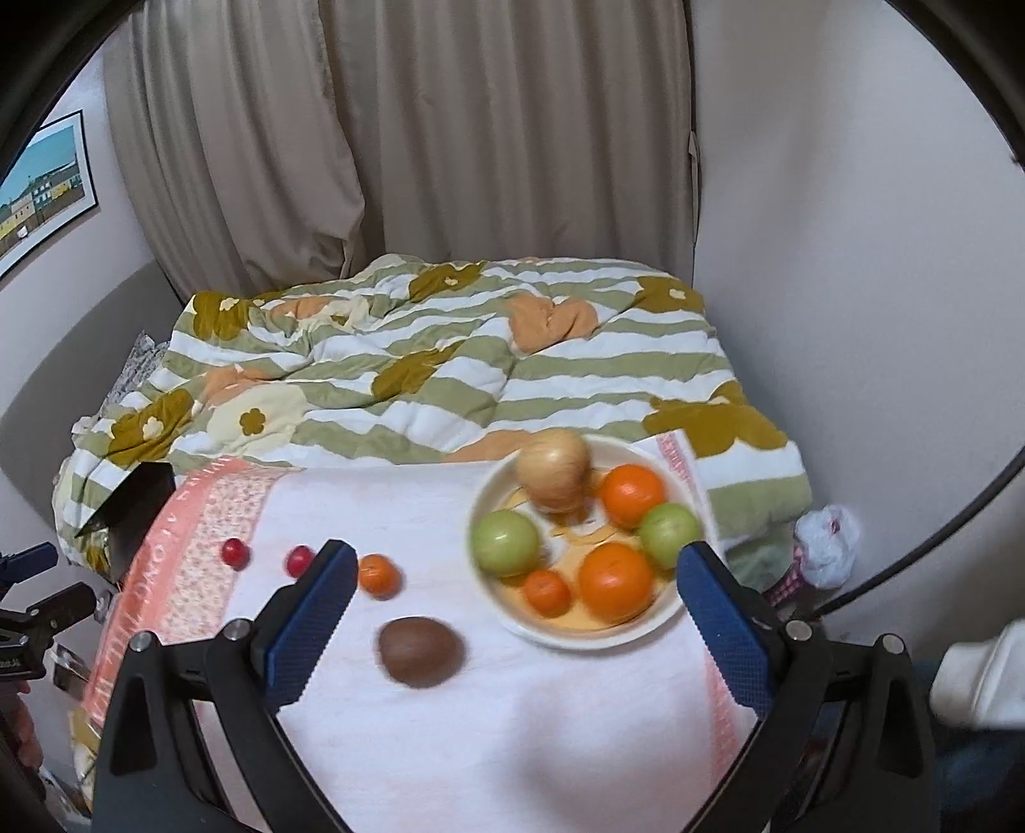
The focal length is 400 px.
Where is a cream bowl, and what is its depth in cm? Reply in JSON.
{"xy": [507, 616], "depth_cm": 26.2}
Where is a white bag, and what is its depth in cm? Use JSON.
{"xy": [827, 536], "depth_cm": 54.1}
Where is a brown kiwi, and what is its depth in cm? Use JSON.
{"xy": [420, 651], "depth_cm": 24.5}
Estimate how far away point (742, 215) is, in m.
0.788
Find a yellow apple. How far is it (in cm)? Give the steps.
Pixel: (555, 471)
Edge pixels: (551, 430), (557, 515)
Size in the image = √((557 - 551)² + (515 - 430)²) = 85 px
Real size ≈ 7.1 cm
Distance from the camera = focal length · real size / size in the image = 400 · 7.1 / 85 = 33.4 cm
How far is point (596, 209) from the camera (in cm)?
118.6
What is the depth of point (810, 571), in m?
0.546
